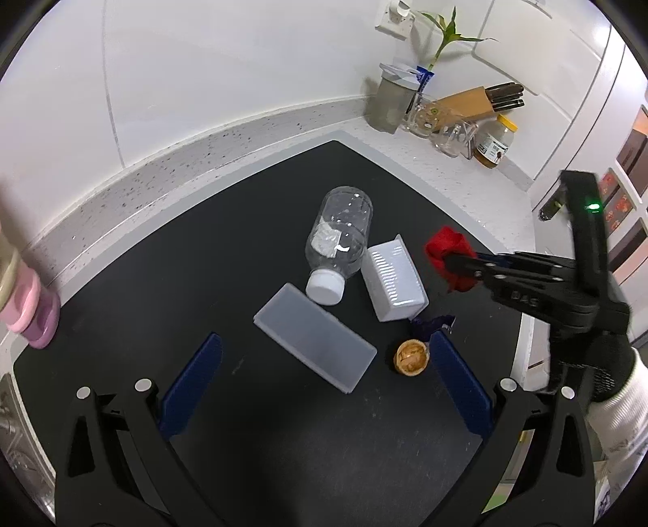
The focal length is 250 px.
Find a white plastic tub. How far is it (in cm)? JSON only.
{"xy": [393, 279], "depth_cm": 22.1}
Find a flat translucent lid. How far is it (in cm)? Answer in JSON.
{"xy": [316, 345], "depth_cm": 20.7}
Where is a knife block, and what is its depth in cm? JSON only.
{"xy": [470, 106], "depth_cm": 47.2}
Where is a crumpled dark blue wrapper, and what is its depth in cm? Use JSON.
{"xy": [425, 326], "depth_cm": 21.7}
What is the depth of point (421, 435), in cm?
17.9
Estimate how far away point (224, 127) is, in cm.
28.5
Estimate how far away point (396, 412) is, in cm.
19.0
